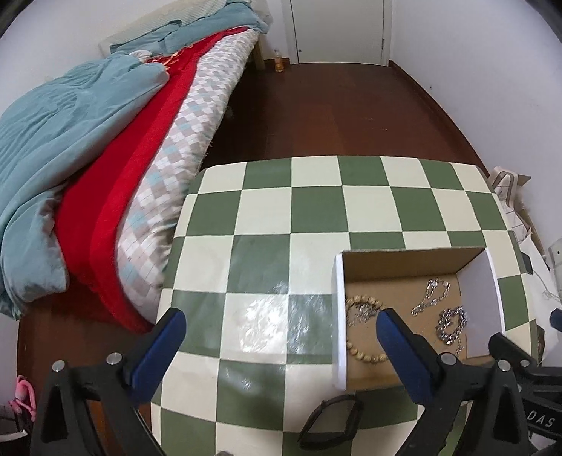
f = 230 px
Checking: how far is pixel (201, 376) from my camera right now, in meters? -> 0.212 meters
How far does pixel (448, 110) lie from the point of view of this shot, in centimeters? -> 100.6 centimeters
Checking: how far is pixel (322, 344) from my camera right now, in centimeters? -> 22.0 centimeters
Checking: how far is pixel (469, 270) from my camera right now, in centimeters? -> 20.5 centimeters
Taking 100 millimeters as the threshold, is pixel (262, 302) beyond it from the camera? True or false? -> true
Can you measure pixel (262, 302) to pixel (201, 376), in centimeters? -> 11.6 centimeters
